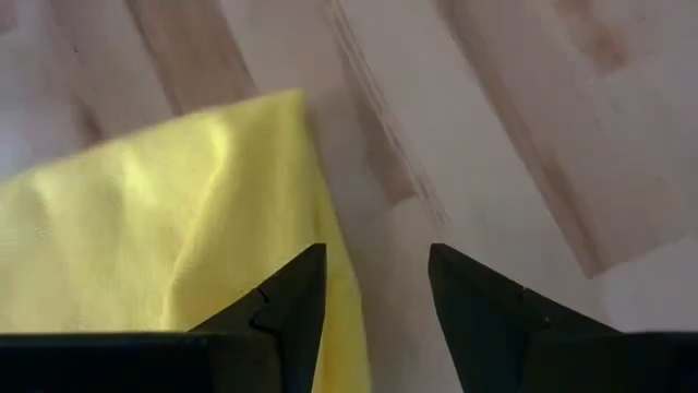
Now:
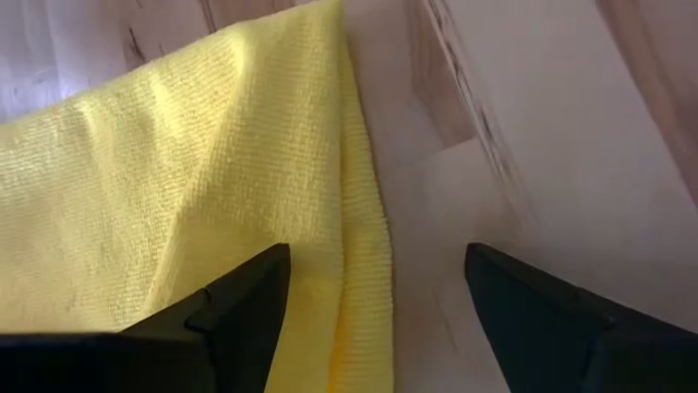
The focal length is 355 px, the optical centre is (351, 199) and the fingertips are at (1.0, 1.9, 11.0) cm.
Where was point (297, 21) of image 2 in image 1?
[269, 110]
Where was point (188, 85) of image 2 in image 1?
[162, 163]
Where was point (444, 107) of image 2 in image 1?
[389, 174]
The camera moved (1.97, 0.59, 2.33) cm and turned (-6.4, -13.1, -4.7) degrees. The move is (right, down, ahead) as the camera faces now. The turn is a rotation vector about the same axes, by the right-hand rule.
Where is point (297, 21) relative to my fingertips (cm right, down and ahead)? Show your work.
In image 1: (269, 110)
Lens distortion: small
With the camera's turn undone = (269, 110) rotated by (6.4, 13.1, 4.7) degrees = (359, 66)
Disparity in x = 359 - 297 = 62 px
Pixels from centre = 359 - 351 = 8 px
Depth = (focal length * move right - pixels from centre * move ahead) / disparity = (355 * 1.97 - 8 * 2.33) / 62 = (699.35 - 18.64) / 62 = 680.71 / 62 = 11.0 cm
Right of the camera = (x - centre x) * depth / focal length = (297 - 351) * 11.0 / 355 = -1.7 cm
Down from the camera = (y - centre y) * depth / focal length = (21 - 199) * 11.0 / 355 = -5.5 cm
Offset = (right, down, depth) - fingertips = (-1.7, -5.5, 11.0) - (1.0, 1.9, 11.0) = (-2.7, -7.4, 0.0) cm
Is that point where the fingertips would close? no
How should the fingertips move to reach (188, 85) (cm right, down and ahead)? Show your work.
In image 1: (162, 163)
Lens distortion: small
With the camera's turn undone = (162, 163) rotated by (6.4, 13.1, 4.7) degrees = (259, 116)
Disparity in x = 259 - 188 = 71 px
Pixels from centre = 259 - 351 = -92 px
Depth = (focal length * move right - pixels from centre * move ahead) / disparity = (355 * 1.97 - (-92) * 2.33) / 71 = (699.35 - (-214.36)) / 71 = 913.71 / 71 = 12.9 cm
Right of the camera = (x - centre x) * depth / focal length = (188 - 351) * 12.9 / 355 = -5.9 cm
Down from the camera = (y - centre y) * depth / focal length = (85 - 199) * 12.9 / 355 = -4.1 cm
Offset = (right, down, depth) - fingertips = (-5.9, -4.1, 12.9) - (1.0, 1.9, 11.0) = (-6.9, -6.0, 1.9) cm
Is that point where the fingertips would close? no
